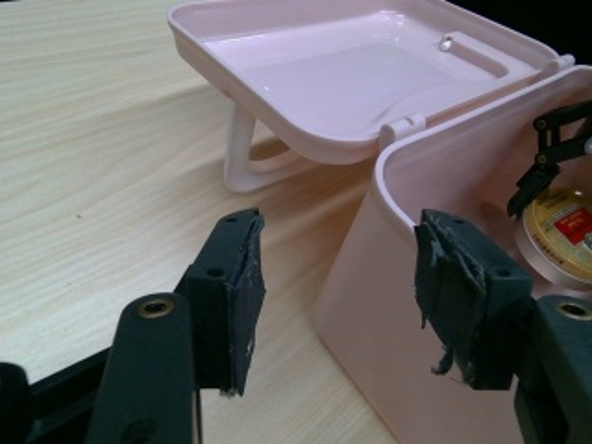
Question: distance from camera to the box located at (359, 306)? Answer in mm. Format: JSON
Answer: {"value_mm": 188}

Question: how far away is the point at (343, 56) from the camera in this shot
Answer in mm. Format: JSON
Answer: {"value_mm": 276}

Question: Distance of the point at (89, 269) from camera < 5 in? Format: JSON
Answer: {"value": false}

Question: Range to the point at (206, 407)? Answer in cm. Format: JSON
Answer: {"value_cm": 20}

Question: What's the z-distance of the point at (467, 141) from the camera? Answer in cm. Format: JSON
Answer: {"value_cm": 21}

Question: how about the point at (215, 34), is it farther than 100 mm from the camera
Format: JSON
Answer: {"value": true}

